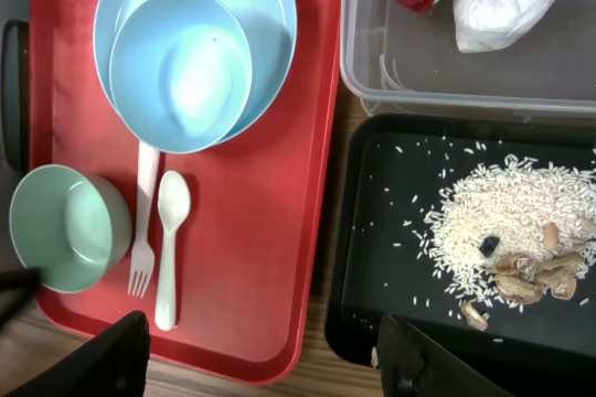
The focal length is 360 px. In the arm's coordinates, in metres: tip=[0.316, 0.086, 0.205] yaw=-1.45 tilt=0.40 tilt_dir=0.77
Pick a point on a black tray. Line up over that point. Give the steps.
Black tray: pixel (561, 338)
Spot straight below the gripper: (326, 213)
Error right in the image ≈ 0.174 m
Error up in the image ≈ -0.086 m
Image right, in the arm's axes = (cos(yaw), sin(yaw)) = (cos(-1.45), sin(-1.45)) = (0.121, -0.993)
Image up, in the arm's axes = (-sin(yaw), cos(yaw)) = (0.993, 0.121)
Move = error right × image right + error up × image up = 0.174 × (0.121, -0.993) + (-0.086) × (0.993, 0.121) = (-0.064, -0.183) m
New position = tip + move = (0.316, 0.086) + (-0.064, -0.183) = (0.252, -0.097) m
Length of the move = √((-0.064)² + (-0.183)²) = 0.194 m
Lined up already (within 0.02 m)? 0.194 ≥ 0.02, so no
